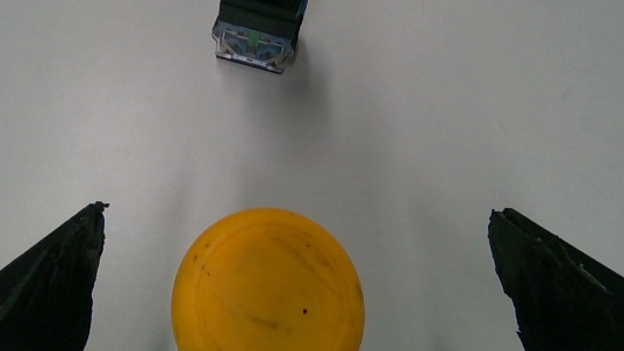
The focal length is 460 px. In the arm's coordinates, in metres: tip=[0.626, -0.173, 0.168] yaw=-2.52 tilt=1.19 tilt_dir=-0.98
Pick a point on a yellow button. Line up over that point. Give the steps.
Yellow button: pixel (266, 300)
Spot straight below the gripper: (289, 219)
Gap right in the image ≈ -0.006 m
Gap up in the image ≈ -0.019 m
Image right, in the arm's axes = (cos(yaw), sin(yaw)) = (cos(-2.52), sin(-2.52)) = (-0.813, -0.582)
Image up, in the arm's axes = (-sin(yaw), cos(yaw)) = (0.582, -0.813)
Move = gap right × image right + gap up × image up = -0.006 × (-0.813, -0.582) + (-0.019) × (0.582, -0.813) = (-0.006, 0.019) m
New position = tip + move = (0.626, -0.173) + (-0.006, 0.019) = (0.620, -0.154) m
Length of the move = √((-0.006)² + 0.019²) = 0.01992 m
Lined up before moving (within 0.02 m)? 0.01992 < 0.02, so yes
